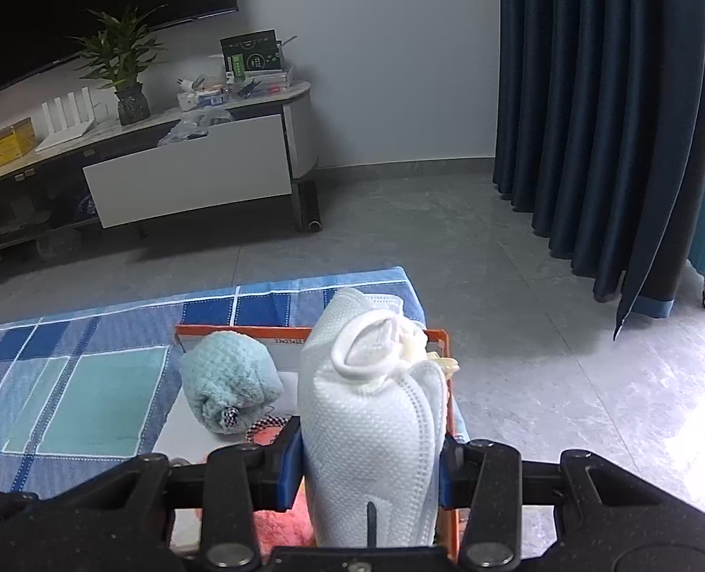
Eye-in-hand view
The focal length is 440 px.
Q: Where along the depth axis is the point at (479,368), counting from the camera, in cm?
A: I'd say 87.7 cm.
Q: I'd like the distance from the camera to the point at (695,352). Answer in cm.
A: Approximately 83.2 cm.
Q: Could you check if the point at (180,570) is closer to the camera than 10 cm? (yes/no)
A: Yes.
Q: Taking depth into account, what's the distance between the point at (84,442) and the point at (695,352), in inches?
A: Close to 46.6 in.
